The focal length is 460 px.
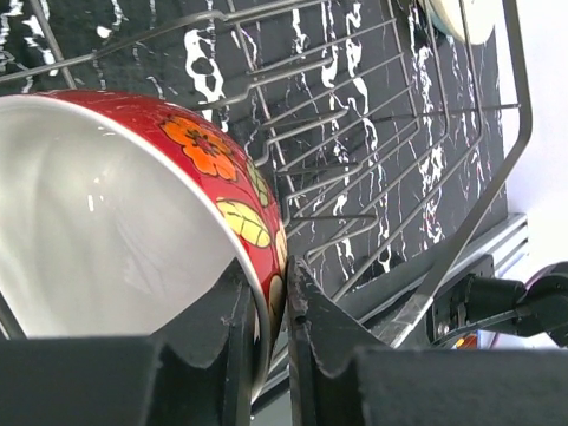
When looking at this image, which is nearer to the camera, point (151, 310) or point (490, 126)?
point (151, 310)

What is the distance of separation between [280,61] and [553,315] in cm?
37.1

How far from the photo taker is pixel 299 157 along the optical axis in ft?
1.10

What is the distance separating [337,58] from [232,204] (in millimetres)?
293

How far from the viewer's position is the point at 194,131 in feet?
0.41

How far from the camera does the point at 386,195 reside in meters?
0.43

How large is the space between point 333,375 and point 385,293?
1.332ft

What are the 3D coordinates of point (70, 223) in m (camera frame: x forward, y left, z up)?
(0.163, 0.076, -0.004)

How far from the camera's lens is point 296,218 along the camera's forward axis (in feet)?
1.10

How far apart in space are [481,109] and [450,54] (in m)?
0.11

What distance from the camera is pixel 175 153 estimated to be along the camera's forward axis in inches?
4.37

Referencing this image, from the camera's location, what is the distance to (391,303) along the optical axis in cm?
44.6

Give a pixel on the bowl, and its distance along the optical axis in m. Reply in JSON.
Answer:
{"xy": [100, 210], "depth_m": 0.164}

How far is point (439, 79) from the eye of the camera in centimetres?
51.9

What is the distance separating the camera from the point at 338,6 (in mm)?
374

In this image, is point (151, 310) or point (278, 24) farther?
point (278, 24)

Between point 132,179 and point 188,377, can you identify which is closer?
point 188,377

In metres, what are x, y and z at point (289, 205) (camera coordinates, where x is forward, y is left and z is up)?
(0.330, -0.004, 0.005)
